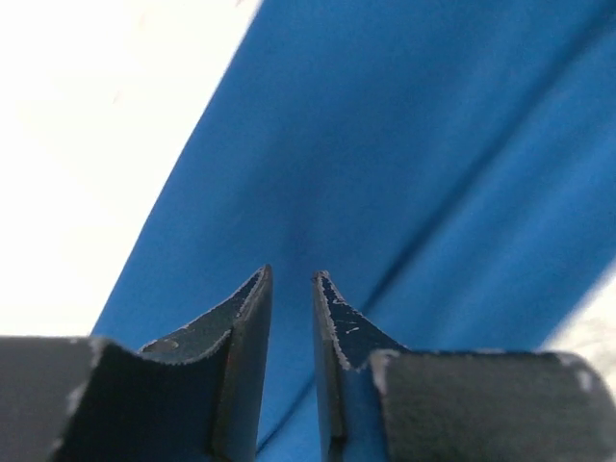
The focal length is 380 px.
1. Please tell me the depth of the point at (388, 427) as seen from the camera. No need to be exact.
Estimated at 3 cm.
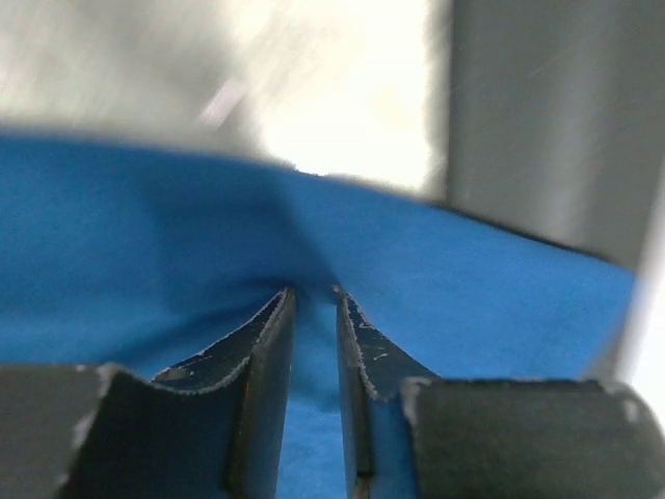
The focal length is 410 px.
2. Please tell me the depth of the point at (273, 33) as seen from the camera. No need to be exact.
Estimated at 12 cm.
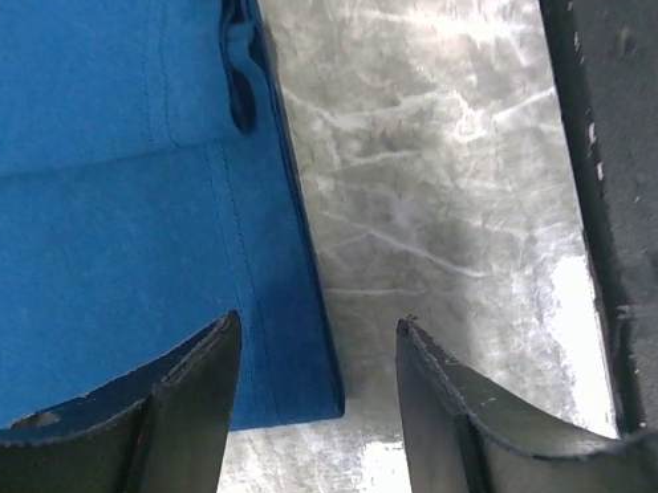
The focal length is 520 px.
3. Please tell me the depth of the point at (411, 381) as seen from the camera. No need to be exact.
Estimated at 12 cm.
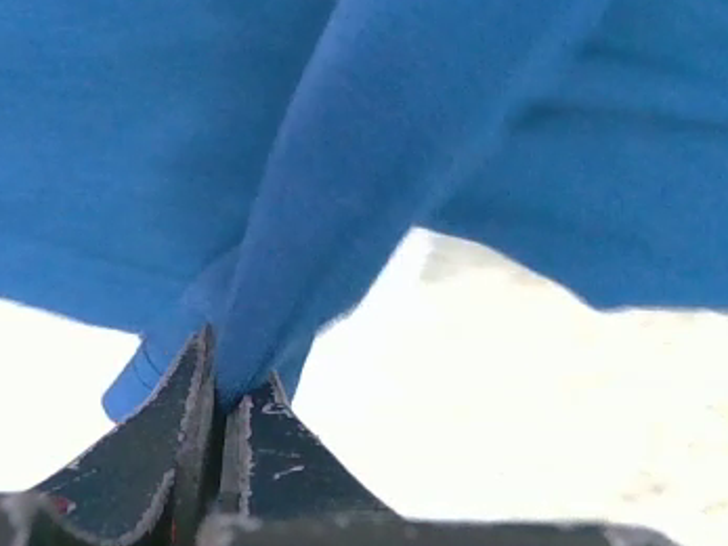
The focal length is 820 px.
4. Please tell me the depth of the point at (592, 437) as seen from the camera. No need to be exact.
Estimated at 32 cm.
